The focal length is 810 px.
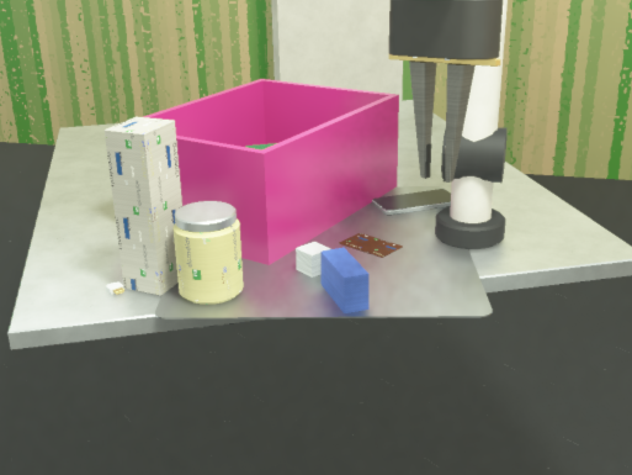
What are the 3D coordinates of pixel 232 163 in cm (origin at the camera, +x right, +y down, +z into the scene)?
(-12.0, -10.6, 116.4)

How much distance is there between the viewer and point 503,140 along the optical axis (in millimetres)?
1180

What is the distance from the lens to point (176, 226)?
1063 millimetres

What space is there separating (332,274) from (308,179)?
8.44 inches

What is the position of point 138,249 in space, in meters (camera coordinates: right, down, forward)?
(-0.240, 0.017, 1.091)

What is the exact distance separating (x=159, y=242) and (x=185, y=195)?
0.562ft

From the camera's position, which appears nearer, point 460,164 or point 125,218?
point 125,218

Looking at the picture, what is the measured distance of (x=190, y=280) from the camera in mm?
1066

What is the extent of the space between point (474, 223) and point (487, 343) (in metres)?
1.196

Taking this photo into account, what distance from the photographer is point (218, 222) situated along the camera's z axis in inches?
40.88

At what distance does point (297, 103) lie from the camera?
60.76 inches

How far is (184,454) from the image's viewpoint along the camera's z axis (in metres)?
1.900

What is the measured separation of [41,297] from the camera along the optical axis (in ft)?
3.643

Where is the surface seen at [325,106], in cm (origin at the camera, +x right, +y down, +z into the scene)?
(1.8, -24.2, 151.1)

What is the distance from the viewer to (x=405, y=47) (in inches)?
29.02

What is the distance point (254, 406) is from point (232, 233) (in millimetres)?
1114

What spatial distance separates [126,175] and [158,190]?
0.045 meters

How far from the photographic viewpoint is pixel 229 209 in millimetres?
1075

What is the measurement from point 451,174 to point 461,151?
0.443 m
